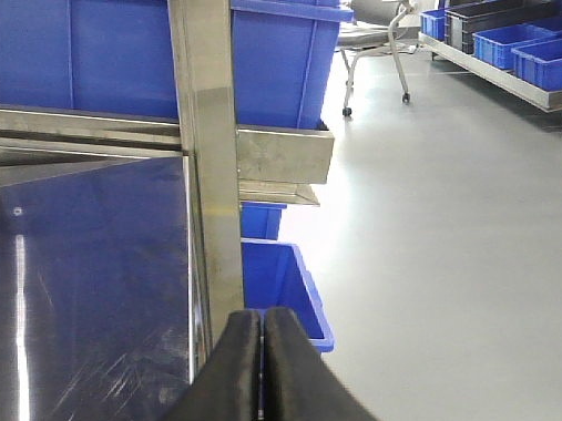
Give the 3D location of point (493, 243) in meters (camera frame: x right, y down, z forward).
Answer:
(0.757, 0.117, 2.001)

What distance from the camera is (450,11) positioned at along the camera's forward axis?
3.88m

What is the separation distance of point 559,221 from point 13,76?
2.03 metres

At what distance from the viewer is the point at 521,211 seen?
222.3 cm

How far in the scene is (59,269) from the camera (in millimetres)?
423

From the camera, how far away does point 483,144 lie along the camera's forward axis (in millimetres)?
2862

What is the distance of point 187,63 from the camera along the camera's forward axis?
1.941ft

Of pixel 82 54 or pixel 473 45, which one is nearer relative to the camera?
pixel 82 54

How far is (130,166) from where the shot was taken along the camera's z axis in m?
0.61

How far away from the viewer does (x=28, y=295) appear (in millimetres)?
393

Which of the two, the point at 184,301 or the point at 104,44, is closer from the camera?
the point at 184,301

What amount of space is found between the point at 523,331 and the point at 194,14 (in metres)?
1.37

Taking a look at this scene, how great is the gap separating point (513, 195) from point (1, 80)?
2.13 m

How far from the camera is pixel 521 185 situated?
2.43 metres

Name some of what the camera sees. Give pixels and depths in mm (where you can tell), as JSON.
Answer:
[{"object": "office chair", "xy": [375, 10]}, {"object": "gray floor", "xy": [458, 242], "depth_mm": 2011}, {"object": "small blue tub", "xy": [282, 280], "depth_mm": 1279}, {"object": "upright steel post", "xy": [203, 131], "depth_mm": 629}]

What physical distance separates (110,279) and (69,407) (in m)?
0.12

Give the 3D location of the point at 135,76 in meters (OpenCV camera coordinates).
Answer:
(-0.182, -0.168, 0.685)

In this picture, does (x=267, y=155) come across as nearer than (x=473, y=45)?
Yes
